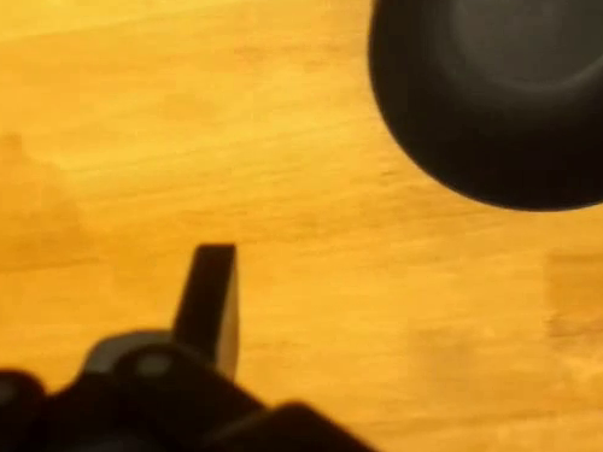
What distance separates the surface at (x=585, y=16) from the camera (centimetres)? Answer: 46 cm.
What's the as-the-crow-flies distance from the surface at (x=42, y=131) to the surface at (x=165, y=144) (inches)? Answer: 3 in.
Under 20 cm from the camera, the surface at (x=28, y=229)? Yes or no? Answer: No.
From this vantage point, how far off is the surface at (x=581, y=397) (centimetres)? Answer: 61 cm.
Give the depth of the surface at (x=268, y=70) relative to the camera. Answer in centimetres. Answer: 51 cm.
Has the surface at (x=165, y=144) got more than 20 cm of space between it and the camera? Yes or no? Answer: Yes.
